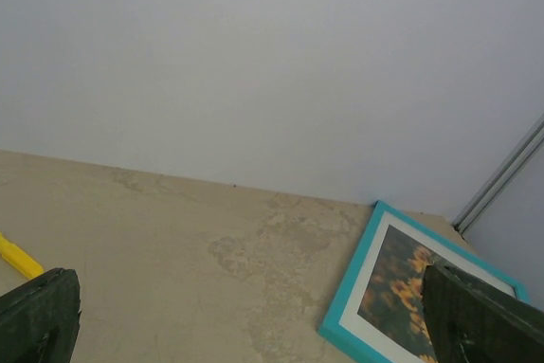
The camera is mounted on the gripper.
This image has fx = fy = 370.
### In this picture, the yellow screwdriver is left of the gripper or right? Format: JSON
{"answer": "left"}

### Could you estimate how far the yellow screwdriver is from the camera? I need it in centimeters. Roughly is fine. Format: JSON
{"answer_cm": 43}

